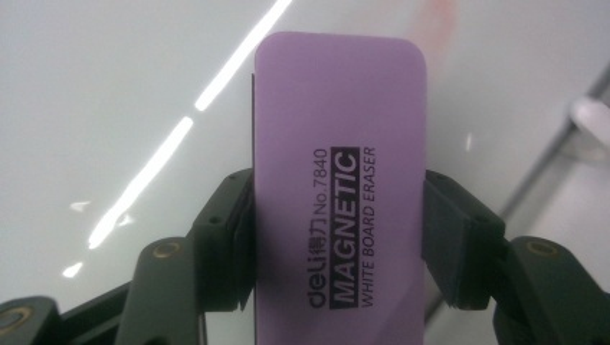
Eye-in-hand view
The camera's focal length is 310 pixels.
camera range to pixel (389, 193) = 8.2 centimeters
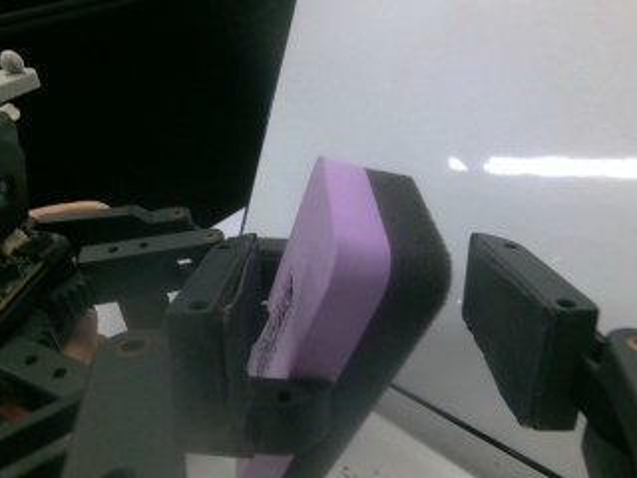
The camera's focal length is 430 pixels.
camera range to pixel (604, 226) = 16.5 centimeters
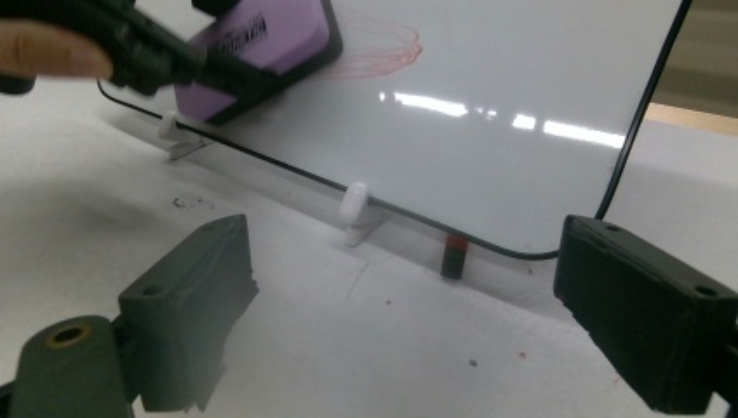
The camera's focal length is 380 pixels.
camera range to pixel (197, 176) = 26.5 centimeters
